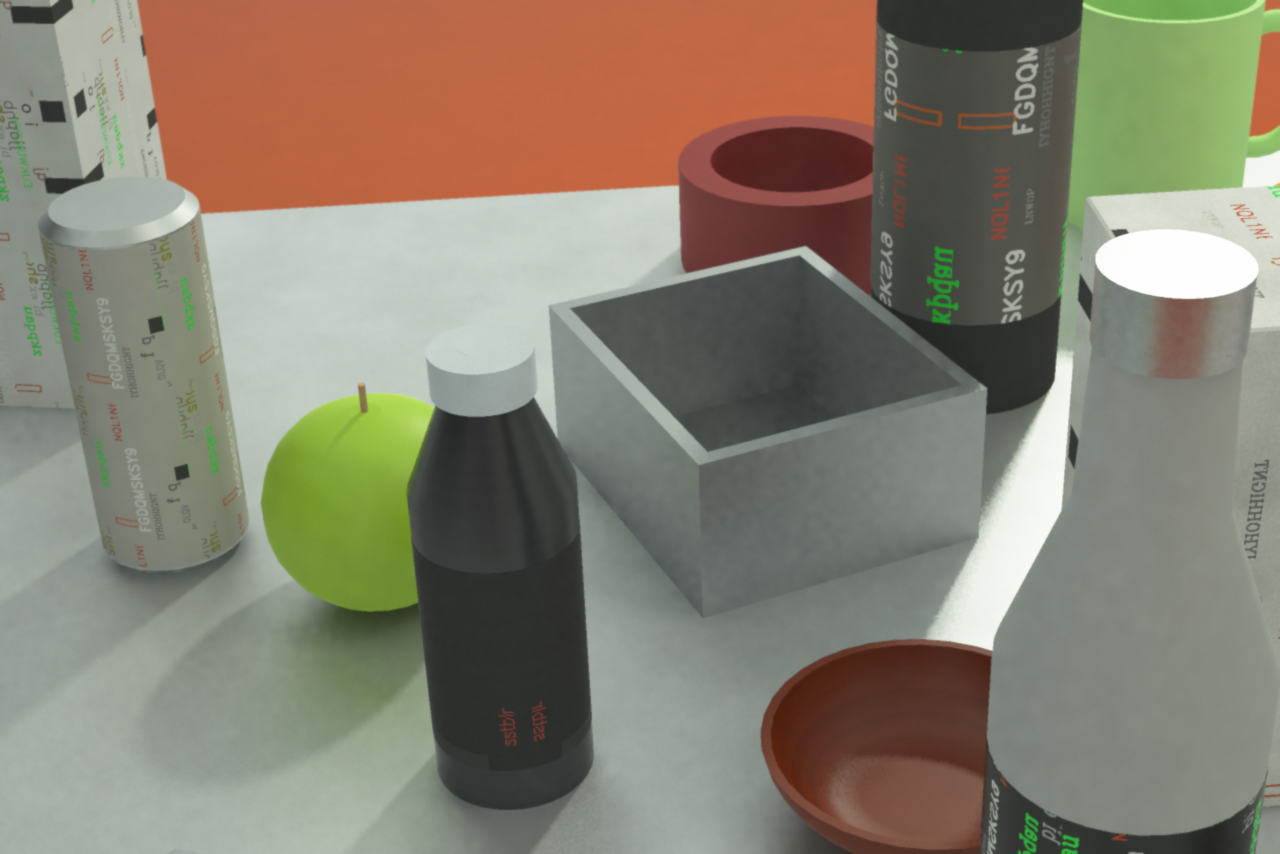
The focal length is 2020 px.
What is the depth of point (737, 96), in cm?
285.9
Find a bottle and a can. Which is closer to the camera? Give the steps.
Bottle: pixel (499, 578), depth ≈ 56.4 cm
Can: pixel (146, 371), depth ≈ 67.8 cm
Comparison: 56.4 < 67.8
Closer to the camera: bottle
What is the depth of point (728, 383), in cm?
80.5
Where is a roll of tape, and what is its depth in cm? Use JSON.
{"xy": [779, 218], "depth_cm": 86.7}
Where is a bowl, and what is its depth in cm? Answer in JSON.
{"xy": [885, 746], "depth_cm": 61.8}
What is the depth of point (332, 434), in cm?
66.7
